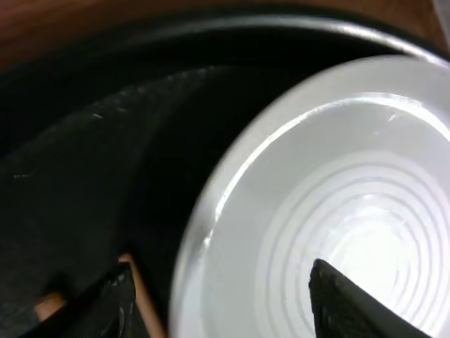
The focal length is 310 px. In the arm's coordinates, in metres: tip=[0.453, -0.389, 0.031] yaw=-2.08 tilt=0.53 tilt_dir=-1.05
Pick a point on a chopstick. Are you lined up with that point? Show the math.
Chopstick: at (142, 299)
Spot straight below the gripper: (205, 256)
Offset right in the picture: about -0.023 m
Offset up in the picture: about -0.018 m
Picture right, in the arm's axes = (cos(yaw), sin(yaw)) = (cos(-2.08), sin(-2.08)) = (-0.487, -0.873)
Picture up, in the arm's axes = (-sin(yaw), cos(yaw)) = (0.873, -0.487)
Move = offset right * picture right + offset up * picture up = -0.023 * (-0.487, -0.873) + (-0.018) * (0.873, -0.487) = (-0.005, 0.029) m
Goal = tip + move = (0.453, -0.389) + (-0.005, 0.029) = (0.448, -0.360) m
Length of the move = sqrt((-0.005)^2 + 0.029^2) = 0.029 m
Lined up (within 0.02 m)? 0.029 >= 0.02, so no
